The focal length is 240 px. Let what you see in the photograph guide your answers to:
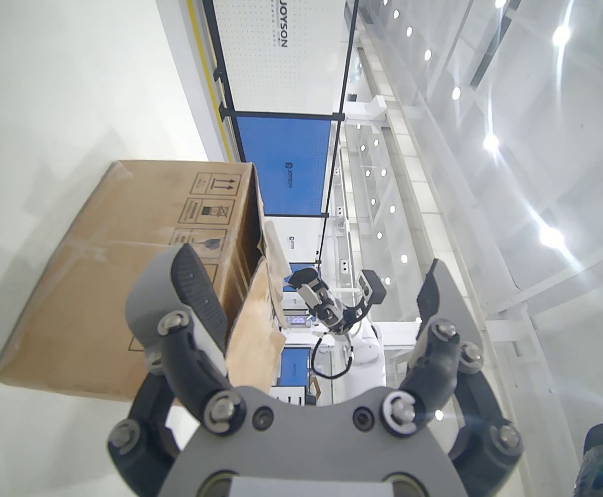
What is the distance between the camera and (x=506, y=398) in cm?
387.3

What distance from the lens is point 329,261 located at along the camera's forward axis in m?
6.763

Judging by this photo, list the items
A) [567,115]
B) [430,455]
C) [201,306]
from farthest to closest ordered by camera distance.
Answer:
[567,115], [201,306], [430,455]

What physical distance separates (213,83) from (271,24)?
0.659 metres

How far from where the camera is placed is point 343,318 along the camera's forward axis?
1.528 ft

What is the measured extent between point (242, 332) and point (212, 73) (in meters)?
2.458

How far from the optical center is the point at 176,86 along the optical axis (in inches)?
15.73

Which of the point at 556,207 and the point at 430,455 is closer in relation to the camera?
the point at 430,455

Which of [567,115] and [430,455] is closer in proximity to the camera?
[430,455]

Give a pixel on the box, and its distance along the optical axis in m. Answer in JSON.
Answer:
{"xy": [129, 268], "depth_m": 0.200}

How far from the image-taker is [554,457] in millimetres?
2971

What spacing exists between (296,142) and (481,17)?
5264 mm

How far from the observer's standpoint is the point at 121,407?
29.3 cm

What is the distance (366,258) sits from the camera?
7070mm

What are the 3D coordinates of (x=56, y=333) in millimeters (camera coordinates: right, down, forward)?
(-180, 62, 172)

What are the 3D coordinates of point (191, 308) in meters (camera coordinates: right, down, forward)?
(-0.039, 0.021, 0.086)

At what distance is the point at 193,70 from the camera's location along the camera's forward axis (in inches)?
67.50

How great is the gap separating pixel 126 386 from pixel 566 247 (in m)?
5.064
